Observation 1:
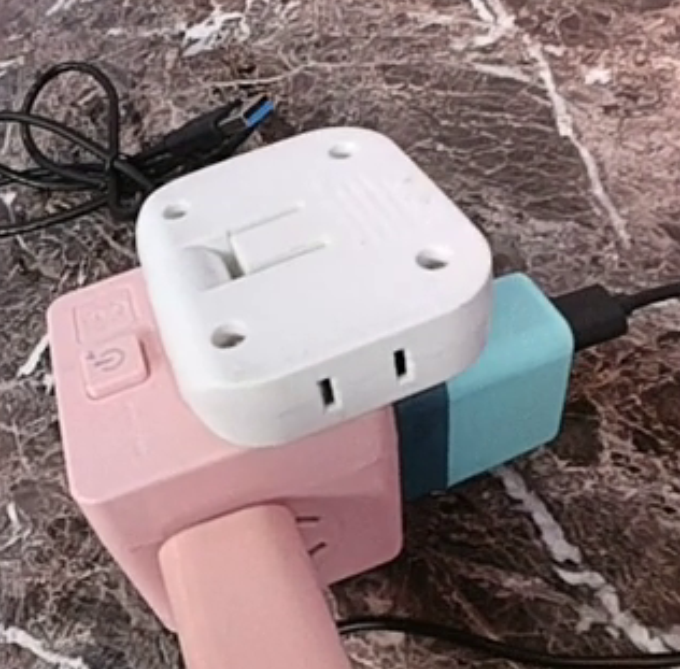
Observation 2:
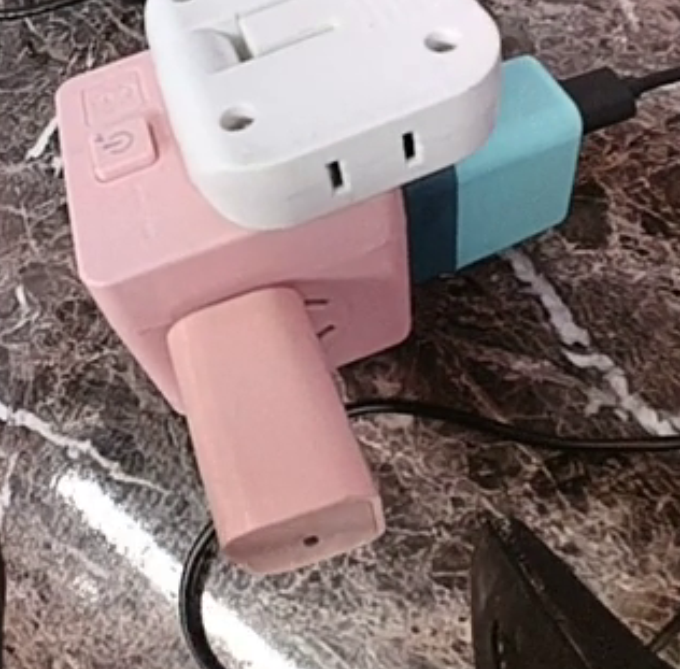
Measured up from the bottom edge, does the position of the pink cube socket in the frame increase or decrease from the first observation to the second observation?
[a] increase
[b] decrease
a
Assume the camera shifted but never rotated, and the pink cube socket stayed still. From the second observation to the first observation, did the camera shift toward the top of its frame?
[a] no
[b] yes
b
